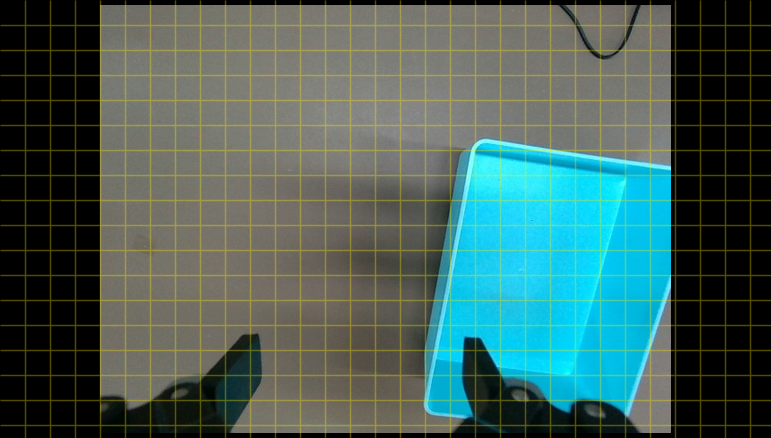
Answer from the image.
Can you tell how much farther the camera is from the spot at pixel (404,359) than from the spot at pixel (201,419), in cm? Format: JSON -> {"value_cm": 40.9}
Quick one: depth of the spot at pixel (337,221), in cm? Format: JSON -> {"value_cm": 46.2}
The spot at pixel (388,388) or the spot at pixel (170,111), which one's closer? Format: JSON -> {"value": "spot at pixel (170,111)"}
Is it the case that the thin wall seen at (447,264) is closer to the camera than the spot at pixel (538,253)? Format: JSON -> {"value": true}
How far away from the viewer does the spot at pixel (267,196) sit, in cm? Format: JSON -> {"value_cm": 45.6}
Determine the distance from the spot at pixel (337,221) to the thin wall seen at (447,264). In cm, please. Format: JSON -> {"value_cm": 15.9}
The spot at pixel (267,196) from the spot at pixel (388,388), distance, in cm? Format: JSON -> {"value_cm": 33.0}
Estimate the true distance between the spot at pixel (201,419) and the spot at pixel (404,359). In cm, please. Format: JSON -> {"value_cm": 44.1}
